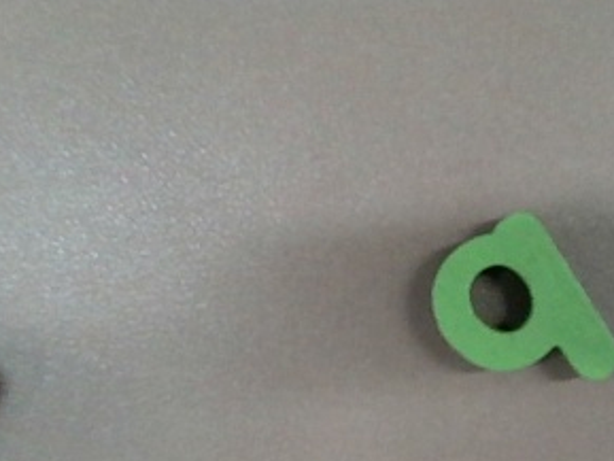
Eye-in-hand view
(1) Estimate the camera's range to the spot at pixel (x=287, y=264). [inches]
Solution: about 5.9 inches
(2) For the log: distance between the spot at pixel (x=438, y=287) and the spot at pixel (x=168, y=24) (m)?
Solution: about 0.067 meters
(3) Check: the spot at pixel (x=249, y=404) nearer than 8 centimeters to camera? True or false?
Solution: false
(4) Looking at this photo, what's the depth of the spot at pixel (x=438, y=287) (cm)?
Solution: about 14.0 centimeters
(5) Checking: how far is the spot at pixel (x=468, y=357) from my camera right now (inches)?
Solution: about 5.5 inches
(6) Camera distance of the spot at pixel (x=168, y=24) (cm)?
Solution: about 15.5 centimeters
